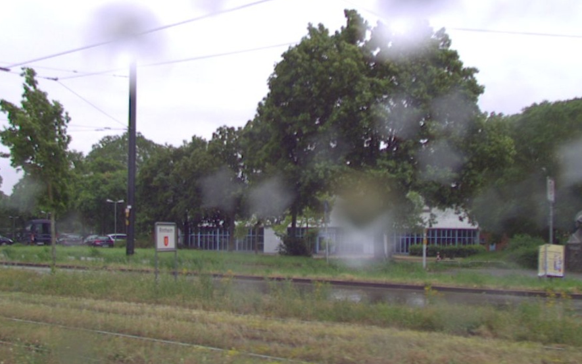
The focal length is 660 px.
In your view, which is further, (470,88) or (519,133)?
(519,133)

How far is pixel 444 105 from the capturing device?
31.2 meters

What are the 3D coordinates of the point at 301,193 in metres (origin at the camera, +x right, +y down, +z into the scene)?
(0.57, 0.64, 36.40)

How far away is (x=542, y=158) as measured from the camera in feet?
170

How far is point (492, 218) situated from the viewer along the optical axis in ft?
183

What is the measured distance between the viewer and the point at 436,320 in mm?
10595

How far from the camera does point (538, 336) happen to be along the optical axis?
32.0 ft

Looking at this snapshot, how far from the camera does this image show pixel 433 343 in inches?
355

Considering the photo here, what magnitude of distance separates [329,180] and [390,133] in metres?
5.40

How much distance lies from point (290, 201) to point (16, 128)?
776 inches

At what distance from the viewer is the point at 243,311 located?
12.6 m

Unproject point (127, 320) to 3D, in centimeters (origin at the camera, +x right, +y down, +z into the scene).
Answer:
(-274, 226, 1074)

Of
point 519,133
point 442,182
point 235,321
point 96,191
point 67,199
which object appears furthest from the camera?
point 96,191

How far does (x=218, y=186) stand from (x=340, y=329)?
1497 inches

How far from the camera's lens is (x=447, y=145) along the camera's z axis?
99.4 feet

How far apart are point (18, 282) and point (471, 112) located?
21860mm

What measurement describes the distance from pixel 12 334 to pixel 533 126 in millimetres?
50436

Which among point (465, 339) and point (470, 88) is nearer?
point (465, 339)

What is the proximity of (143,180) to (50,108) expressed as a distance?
120ft

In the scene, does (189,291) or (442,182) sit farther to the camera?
(442,182)

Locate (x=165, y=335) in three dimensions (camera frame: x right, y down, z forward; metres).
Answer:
(-1.82, 2.16, 9.29)

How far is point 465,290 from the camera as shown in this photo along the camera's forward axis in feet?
58.2

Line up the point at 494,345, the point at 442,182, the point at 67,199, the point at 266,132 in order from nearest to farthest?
the point at 494,345
the point at 67,199
the point at 442,182
the point at 266,132
